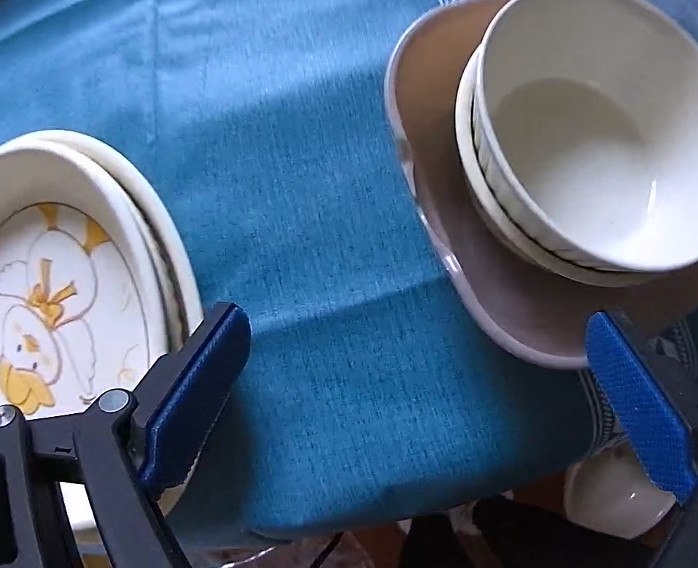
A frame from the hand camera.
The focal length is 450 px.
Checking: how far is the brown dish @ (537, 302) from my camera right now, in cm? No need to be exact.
That's 14 centimeters.
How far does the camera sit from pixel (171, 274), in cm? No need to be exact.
I'd estimate 18 centimeters.
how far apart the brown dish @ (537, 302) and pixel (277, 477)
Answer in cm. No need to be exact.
Around 14 centimeters.
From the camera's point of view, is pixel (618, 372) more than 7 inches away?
nope
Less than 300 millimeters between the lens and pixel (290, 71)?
yep
